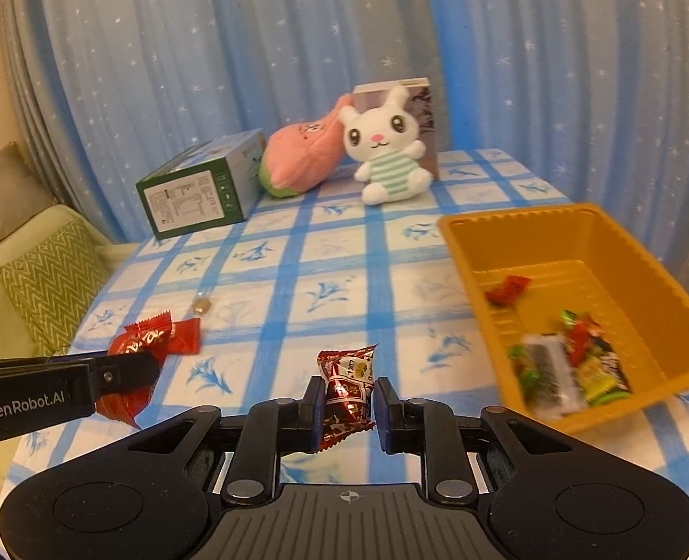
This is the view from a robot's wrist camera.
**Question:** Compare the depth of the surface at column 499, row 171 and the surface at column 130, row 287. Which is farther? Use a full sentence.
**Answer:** Out of the surface at column 499, row 171 and the surface at column 130, row 287, the one further from the camera is the surface at column 499, row 171.

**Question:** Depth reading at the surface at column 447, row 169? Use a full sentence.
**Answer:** Measured from the camera, the surface at column 447, row 169 is 681 mm away.

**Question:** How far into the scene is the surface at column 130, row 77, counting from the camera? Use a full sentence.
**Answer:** The distance between the camera and the surface at column 130, row 77 comes out to 871 mm.

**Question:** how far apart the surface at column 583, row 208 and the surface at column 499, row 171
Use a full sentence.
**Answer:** The distance separating the surface at column 583, row 208 and the surface at column 499, row 171 is roughly 306 mm.

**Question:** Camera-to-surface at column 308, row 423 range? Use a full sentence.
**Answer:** The surface at column 308, row 423 appears at a camera distance of 90 mm.

